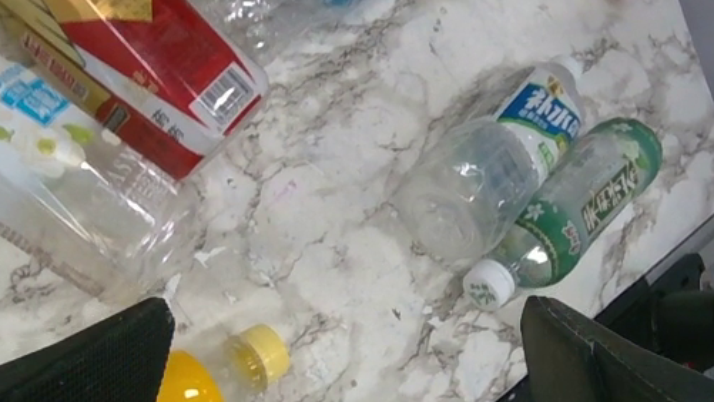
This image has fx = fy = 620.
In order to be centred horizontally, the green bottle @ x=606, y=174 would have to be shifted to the left.
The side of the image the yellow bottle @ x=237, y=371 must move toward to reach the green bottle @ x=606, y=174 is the right.
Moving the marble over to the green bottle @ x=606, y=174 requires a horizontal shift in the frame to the right.
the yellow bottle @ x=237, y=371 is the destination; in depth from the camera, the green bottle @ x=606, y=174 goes closer
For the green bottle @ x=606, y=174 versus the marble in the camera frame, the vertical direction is up.
